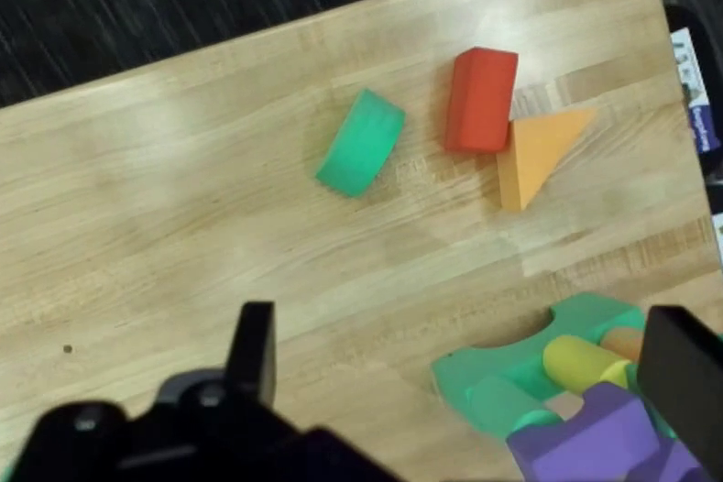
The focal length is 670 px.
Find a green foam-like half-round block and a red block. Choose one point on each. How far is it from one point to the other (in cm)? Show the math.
Green foam-like half-round block: pixel (370, 129), depth ≈ 49.5 cm
Red block: pixel (485, 65), depth ≈ 50.4 cm
Difference across the image ≈ 10.0 cm
Depth difference = 50.4 - 49.5 = 0.9 cm
Total distance = √(difference across the image² + depth difference²) = √(10.0² + 0.9²) = 10.0 cm
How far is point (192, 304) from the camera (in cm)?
52.4
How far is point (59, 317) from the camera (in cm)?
50.6
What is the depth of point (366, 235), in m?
0.544
